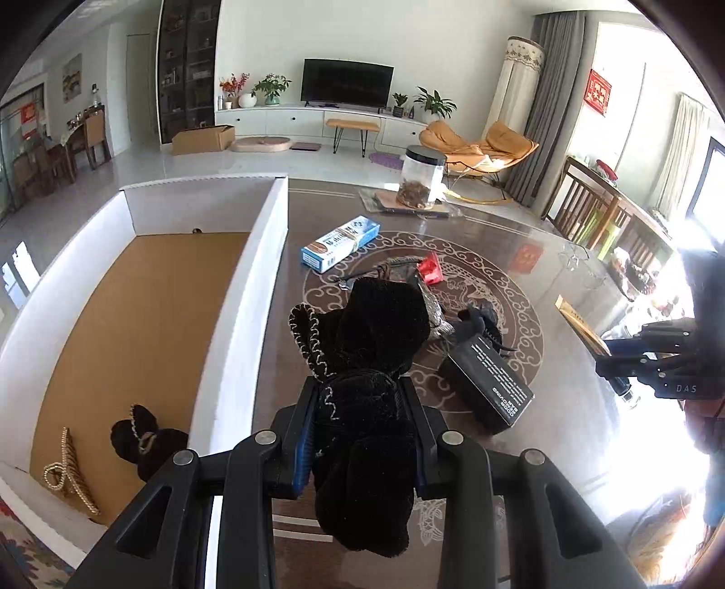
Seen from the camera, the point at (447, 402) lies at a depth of 27.8 cm.
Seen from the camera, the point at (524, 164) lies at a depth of 203.1 cm.
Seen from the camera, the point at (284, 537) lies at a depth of 17.2 cm.
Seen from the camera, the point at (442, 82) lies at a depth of 197.1 cm.
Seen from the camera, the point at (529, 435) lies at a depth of 25.5 cm.
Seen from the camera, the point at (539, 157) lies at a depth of 184.7 cm.
